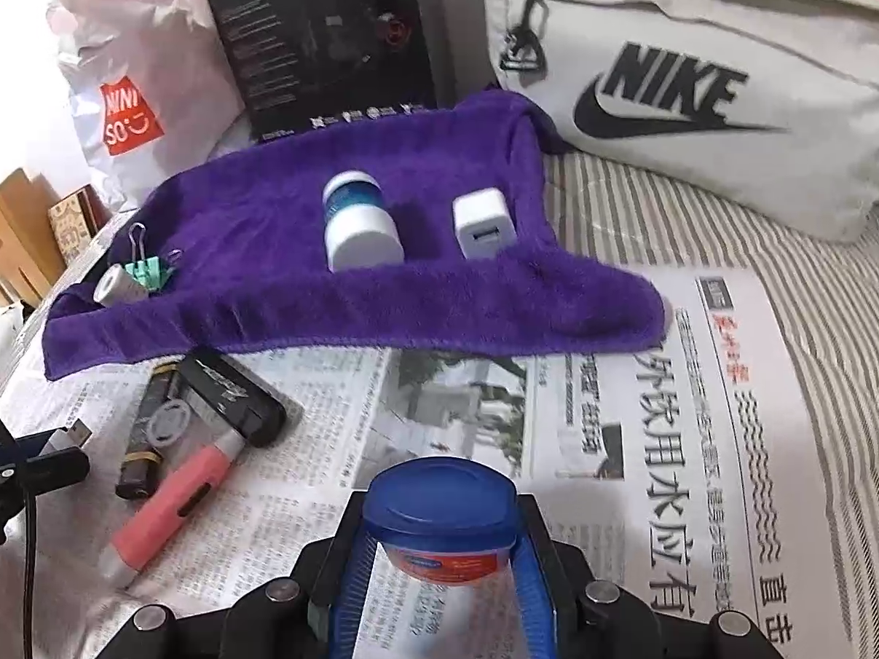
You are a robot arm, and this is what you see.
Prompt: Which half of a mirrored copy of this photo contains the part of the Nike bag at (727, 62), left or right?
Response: Left

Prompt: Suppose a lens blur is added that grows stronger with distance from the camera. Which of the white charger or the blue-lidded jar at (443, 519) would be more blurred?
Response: The white charger

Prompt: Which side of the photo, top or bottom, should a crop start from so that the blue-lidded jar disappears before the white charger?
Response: Bottom

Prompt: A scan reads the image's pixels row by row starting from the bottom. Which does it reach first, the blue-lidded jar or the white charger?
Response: The blue-lidded jar

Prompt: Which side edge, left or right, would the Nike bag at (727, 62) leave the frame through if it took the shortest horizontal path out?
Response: Right

